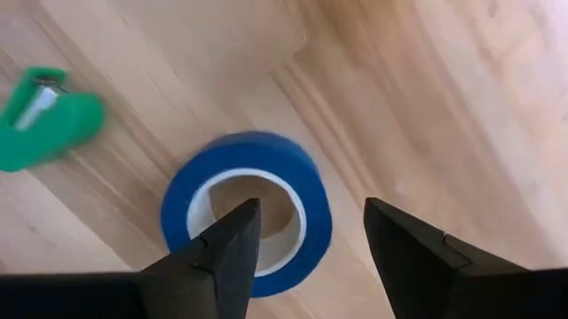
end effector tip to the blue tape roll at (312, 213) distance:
0.2 inches.
